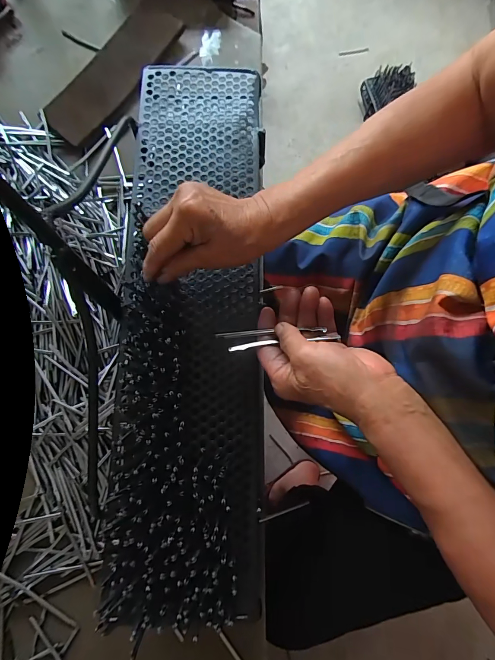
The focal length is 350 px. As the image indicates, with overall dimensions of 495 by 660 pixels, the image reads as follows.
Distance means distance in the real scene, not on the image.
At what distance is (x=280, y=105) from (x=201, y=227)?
1.074 metres

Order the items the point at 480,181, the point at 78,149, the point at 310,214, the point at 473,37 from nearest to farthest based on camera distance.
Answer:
the point at 310,214
the point at 480,181
the point at 78,149
the point at 473,37

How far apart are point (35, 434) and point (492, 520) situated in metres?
0.461

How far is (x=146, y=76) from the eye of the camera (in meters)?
0.431

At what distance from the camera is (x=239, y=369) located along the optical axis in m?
0.357

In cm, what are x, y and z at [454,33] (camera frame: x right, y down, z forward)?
(67.5, -96.7, 112.9)

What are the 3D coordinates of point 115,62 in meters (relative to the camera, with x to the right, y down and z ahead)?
(-0.194, -0.395, 0.516)

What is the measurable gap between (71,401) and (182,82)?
0.418m

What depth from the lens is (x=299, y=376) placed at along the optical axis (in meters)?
0.277

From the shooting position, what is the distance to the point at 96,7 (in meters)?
0.554

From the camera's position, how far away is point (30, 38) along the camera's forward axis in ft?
1.806

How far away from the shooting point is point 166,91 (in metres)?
0.428

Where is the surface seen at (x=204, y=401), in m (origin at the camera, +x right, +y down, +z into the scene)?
(-0.044, 0.074, 0.355)

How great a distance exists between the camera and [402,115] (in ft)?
0.962

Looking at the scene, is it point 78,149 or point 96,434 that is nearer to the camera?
point 96,434

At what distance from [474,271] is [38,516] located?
0.522m

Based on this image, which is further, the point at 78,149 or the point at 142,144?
the point at 78,149

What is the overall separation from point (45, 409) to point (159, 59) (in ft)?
1.752

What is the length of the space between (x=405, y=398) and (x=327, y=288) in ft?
0.786

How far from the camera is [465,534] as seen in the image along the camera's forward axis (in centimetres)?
22.7

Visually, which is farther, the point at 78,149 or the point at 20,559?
the point at 78,149

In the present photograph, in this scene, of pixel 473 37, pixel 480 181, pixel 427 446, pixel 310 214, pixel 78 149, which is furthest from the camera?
pixel 473 37

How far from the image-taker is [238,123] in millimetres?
416
